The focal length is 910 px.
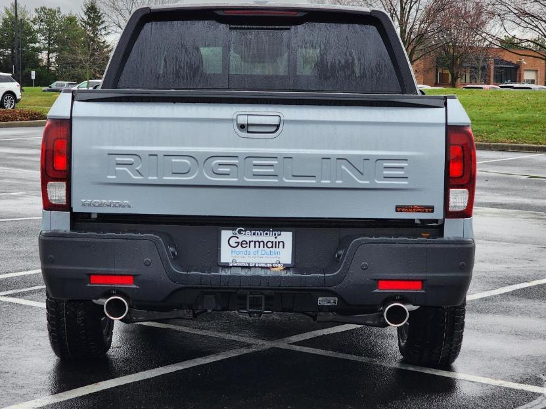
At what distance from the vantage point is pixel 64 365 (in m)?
5.38

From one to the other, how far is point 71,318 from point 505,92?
41526 millimetres

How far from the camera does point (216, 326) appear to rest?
6.41 metres

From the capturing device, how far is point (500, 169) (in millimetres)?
20435

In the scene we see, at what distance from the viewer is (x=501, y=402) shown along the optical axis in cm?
484

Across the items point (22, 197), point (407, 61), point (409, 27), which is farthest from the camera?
point (409, 27)

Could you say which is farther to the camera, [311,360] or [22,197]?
[22,197]

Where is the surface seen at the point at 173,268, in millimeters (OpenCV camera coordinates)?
(-493, 320, 4515)

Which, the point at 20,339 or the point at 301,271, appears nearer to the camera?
the point at 301,271

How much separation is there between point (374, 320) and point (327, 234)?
24.5 inches

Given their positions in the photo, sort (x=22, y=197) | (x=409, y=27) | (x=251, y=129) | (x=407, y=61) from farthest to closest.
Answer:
(x=409, y=27) > (x=22, y=197) > (x=407, y=61) > (x=251, y=129)

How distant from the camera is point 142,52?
5.38 m

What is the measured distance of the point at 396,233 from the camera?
459 cm

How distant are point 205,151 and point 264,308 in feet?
2.80

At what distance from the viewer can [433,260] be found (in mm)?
4531

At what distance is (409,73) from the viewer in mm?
5347

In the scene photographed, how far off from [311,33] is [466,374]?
7.22 feet

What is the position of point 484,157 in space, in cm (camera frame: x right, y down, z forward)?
(549, -121, 2374)

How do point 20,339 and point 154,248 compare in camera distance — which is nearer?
point 154,248

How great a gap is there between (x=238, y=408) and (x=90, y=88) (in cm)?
180

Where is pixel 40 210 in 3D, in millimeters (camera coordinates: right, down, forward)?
(-3183, 81, 12389)

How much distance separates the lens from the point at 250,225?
4579 mm

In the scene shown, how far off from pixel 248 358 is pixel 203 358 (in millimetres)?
278
